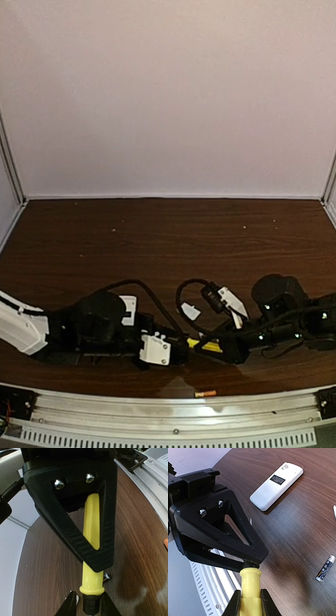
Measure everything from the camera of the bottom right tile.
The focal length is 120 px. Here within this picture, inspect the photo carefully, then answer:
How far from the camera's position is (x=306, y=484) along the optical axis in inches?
8.46

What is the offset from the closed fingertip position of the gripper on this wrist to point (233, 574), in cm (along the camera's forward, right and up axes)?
(14.0, -3.7, -3.3)

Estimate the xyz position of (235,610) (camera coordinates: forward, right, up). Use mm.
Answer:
(60, -10, -47)

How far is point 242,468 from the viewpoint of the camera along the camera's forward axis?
1.177 ft

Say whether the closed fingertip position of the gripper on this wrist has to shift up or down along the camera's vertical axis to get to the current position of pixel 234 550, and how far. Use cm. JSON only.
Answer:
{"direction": "up", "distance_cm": 4.0}

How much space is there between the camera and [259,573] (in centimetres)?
9.4

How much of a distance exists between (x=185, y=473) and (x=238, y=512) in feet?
1.969

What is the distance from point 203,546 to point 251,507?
0.567ft

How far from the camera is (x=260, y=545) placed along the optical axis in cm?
10.2

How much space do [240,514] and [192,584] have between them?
290 millimetres

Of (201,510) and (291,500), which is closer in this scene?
(201,510)

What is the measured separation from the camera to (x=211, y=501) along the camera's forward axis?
102 mm

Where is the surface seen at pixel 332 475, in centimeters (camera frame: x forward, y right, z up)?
(18.7, 16.8, 11.7)

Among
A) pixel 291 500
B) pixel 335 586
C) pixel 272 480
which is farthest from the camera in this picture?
pixel 272 480

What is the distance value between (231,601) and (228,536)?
49mm

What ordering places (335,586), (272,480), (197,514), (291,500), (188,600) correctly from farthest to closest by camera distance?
1. (188,600)
2. (272,480)
3. (291,500)
4. (335,586)
5. (197,514)

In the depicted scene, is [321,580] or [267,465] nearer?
[321,580]

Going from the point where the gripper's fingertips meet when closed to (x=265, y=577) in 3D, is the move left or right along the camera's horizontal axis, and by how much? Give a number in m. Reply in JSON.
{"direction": "right", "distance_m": 0.025}

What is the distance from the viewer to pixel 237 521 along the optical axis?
11.2 centimetres

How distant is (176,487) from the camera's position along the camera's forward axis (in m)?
0.082

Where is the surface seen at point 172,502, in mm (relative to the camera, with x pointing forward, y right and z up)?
(86, -70, 26)

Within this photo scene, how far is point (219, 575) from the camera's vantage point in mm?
249

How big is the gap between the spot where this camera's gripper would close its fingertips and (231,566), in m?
0.033

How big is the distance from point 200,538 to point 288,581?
150 mm

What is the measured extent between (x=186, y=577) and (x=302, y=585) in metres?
0.320

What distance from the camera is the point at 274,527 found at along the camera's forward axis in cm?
22.1

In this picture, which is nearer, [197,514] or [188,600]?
[197,514]
